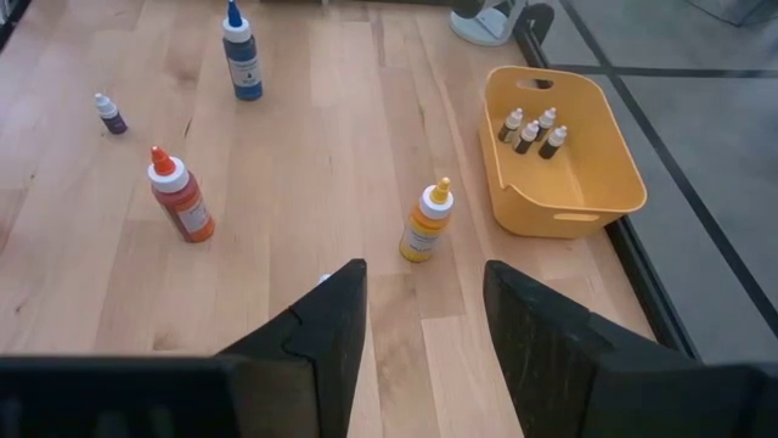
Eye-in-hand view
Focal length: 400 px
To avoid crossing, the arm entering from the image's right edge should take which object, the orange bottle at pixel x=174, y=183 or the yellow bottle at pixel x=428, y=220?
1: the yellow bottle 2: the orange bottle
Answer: 1
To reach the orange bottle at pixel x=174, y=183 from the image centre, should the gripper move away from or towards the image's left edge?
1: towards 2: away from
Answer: 1
